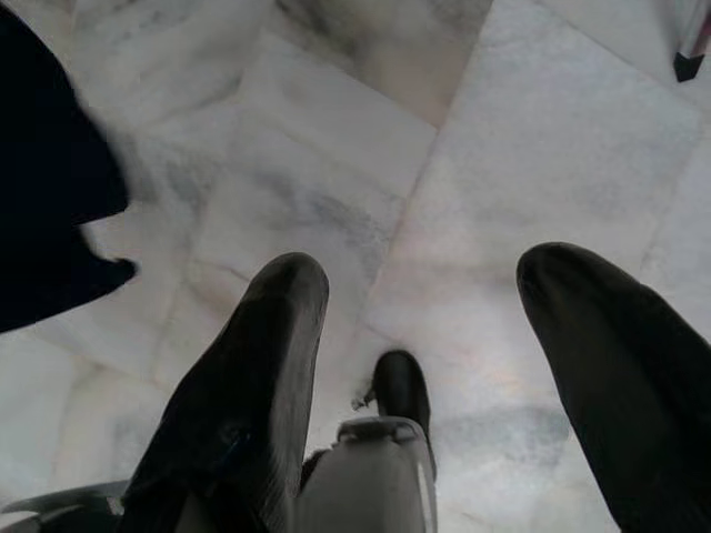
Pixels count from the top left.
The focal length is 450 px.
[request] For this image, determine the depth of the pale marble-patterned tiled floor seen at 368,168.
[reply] 60.1 centimeters
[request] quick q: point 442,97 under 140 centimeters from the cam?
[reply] yes
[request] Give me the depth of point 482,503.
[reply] 61.2 centimeters
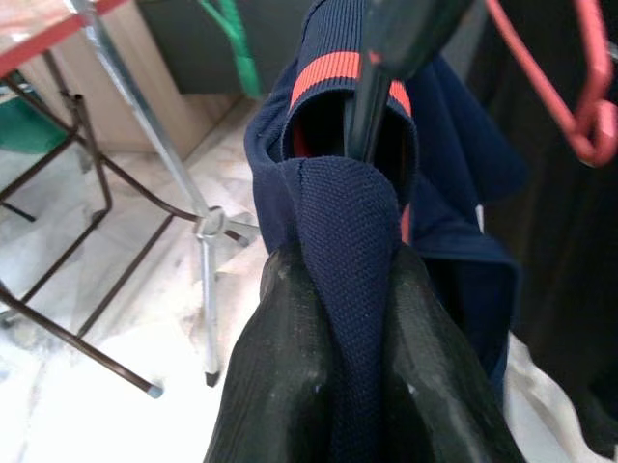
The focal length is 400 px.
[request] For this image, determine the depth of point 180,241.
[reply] 114.6 centimeters
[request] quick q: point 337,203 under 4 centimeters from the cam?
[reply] no
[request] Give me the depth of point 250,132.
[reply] 13.7 centimeters
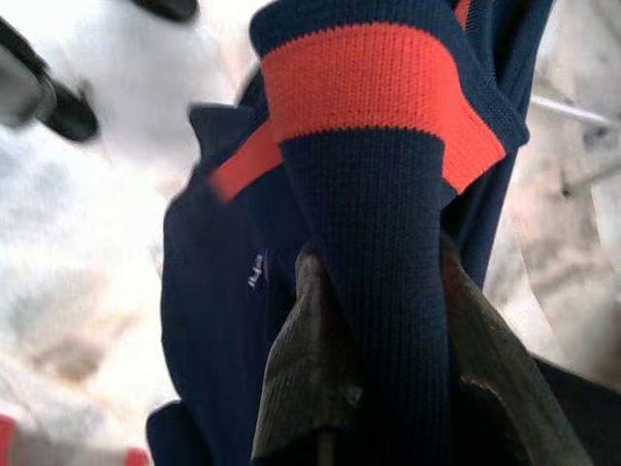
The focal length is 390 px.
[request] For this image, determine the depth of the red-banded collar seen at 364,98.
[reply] 6.1 centimeters
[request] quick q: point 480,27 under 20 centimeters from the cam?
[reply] yes
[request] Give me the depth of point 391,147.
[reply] 6.0 centimeters
